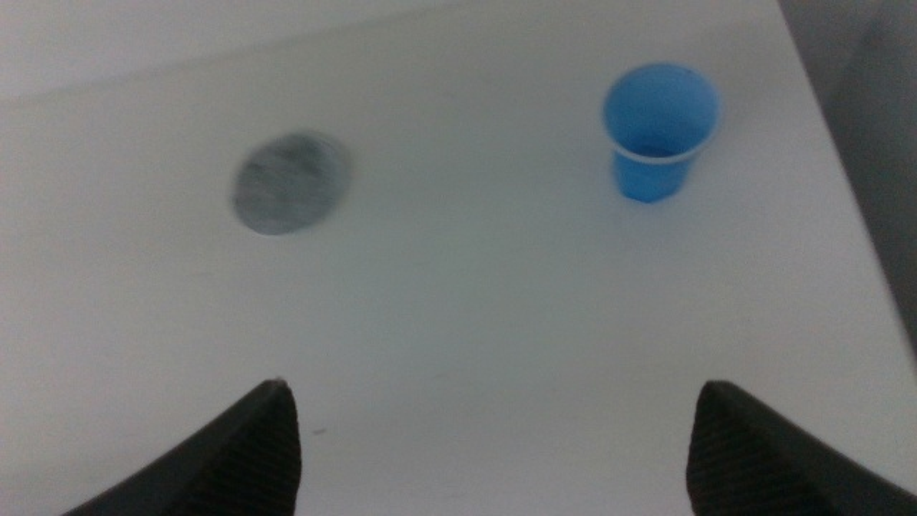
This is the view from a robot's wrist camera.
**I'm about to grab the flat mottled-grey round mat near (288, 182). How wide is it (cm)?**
Around 10.1 centimetres across.

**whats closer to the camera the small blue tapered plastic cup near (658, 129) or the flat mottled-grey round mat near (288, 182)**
Looks like the small blue tapered plastic cup.

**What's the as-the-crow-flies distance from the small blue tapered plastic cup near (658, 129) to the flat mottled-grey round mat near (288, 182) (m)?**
Estimated: 0.285 metres.

